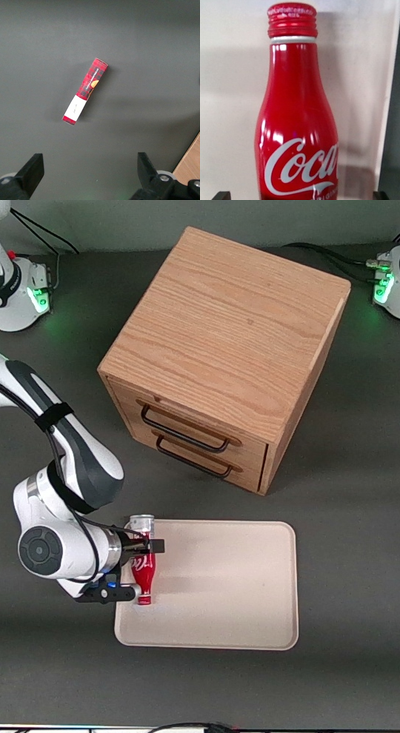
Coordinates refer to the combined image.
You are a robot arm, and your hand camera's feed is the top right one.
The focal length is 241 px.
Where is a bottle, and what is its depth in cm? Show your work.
Location: (298, 169)
Edge pixels: (256, 132), (336, 132)
Span in pixels = 336 - 256 = 80 px
Actual span ~ 4.8 cm
Distance = focal length * actual span / span in pixels = 241 * 4.8 / 80 = 14.5 cm
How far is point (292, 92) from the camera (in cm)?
13.4
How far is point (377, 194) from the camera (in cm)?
13.2
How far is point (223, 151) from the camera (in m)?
0.209
